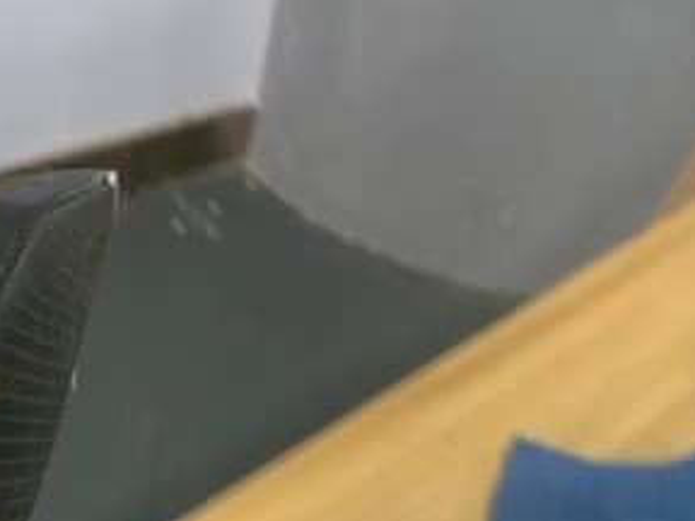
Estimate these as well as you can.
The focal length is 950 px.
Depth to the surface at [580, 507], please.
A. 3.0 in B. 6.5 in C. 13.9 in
C.
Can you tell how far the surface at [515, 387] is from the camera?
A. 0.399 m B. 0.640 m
A.
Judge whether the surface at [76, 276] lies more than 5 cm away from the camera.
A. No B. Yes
B.
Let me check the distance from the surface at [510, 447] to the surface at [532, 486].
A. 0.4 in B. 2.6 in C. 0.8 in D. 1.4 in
C.
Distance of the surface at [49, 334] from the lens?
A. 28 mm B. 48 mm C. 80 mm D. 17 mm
C.
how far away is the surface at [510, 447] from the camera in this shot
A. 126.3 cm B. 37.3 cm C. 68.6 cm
B.
